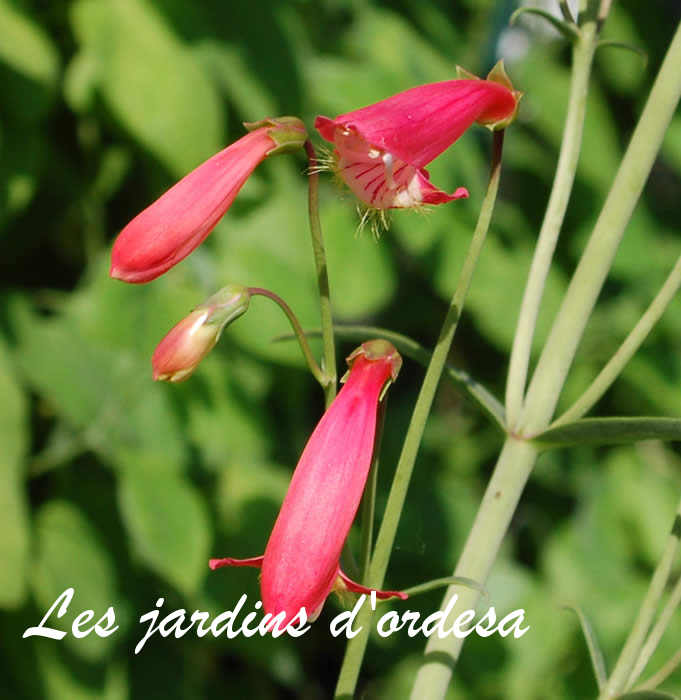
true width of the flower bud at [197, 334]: 0.4 centimeters
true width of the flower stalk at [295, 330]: 0.1 centimeters
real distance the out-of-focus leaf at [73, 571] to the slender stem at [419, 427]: 14.7 centimeters
